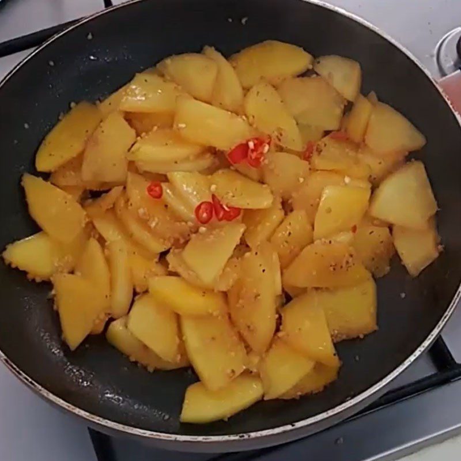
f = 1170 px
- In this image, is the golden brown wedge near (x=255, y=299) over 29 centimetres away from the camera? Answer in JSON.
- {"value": true}
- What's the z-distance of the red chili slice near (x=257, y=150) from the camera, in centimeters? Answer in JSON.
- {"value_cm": 62.9}
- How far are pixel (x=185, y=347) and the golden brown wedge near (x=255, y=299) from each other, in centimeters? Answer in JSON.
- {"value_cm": 4.3}
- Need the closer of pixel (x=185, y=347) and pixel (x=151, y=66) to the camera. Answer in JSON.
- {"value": "pixel (x=185, y=347)"}
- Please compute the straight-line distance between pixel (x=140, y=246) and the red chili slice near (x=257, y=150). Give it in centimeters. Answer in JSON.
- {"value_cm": 8.1}
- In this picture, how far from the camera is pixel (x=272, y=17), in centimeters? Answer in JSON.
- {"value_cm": 68.2}
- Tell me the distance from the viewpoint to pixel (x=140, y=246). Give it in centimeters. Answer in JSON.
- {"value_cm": 62.7}
